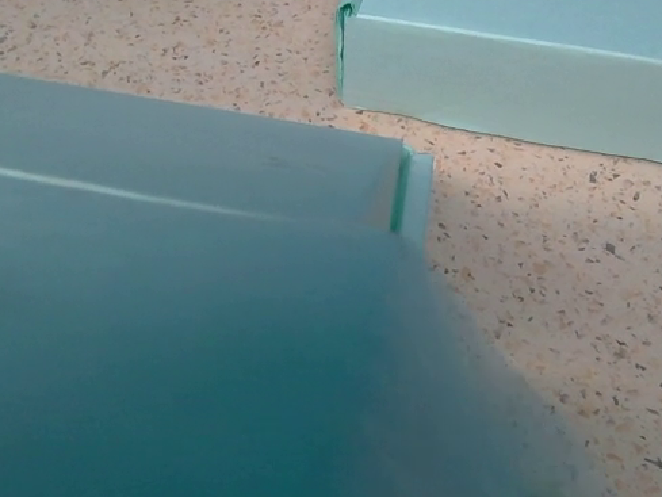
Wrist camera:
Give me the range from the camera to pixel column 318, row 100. 21 centimeters
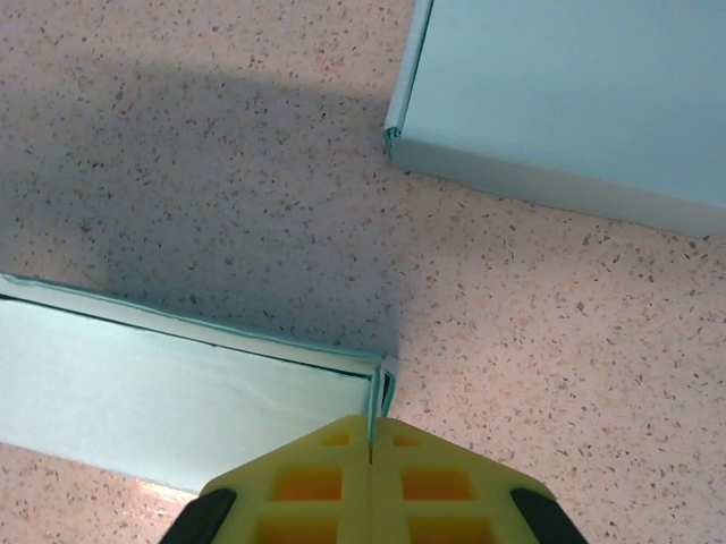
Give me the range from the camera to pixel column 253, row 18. 23 centimeters
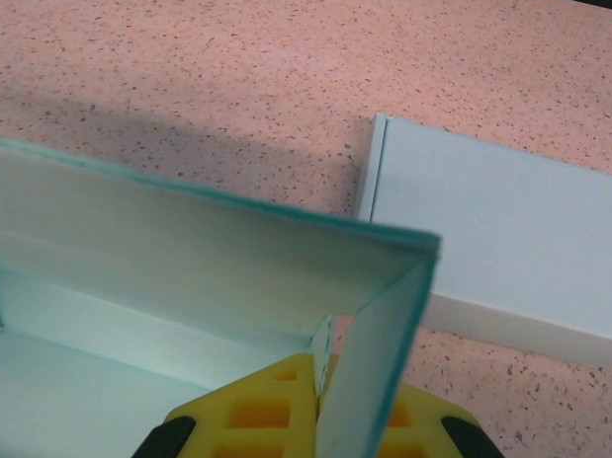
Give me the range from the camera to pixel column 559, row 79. 32 centimeters
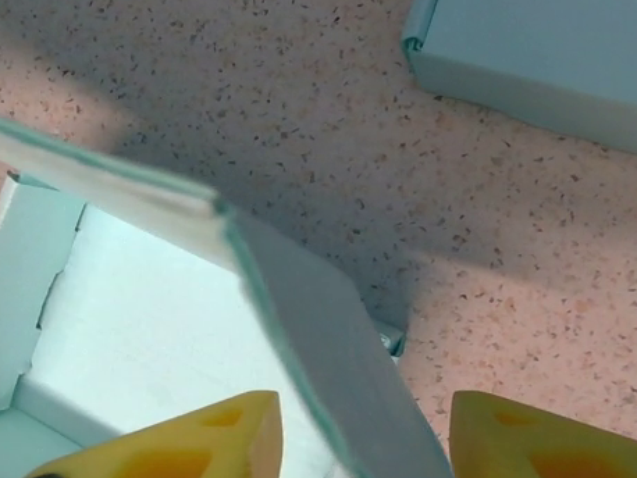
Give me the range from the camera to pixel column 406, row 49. 17 centimeters
